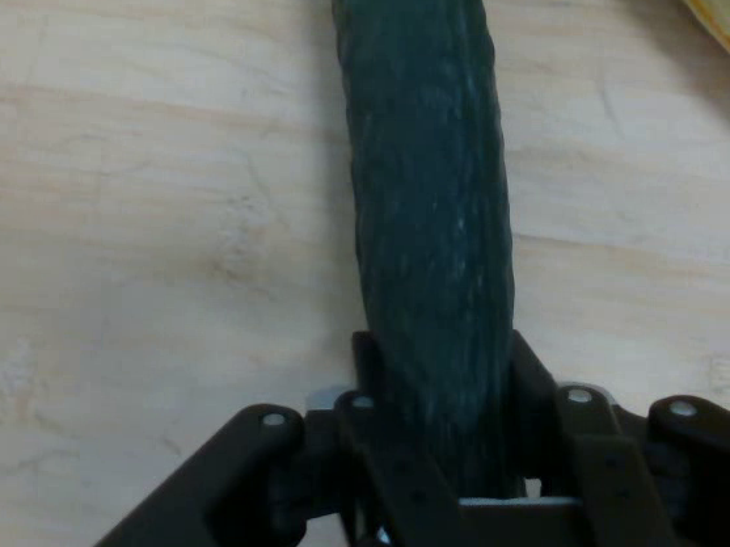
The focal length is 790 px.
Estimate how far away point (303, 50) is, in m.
0.23
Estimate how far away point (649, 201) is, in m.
0.21
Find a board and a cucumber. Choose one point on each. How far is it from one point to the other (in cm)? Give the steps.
Board: at (89, 235), depth ≈ 21.8 cm
Cucumber: at (421, 196), depth ≈ 17.1 cm
Difference in the image plane ≈ 8.5 cm
Depth difference = 21.8 − 17.1 = 4.7 cm
Total distance = √(difference in the image plane² + depth difference²) = √(8.5² + 4.7²) = 9.7 cm
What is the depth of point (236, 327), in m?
0.21
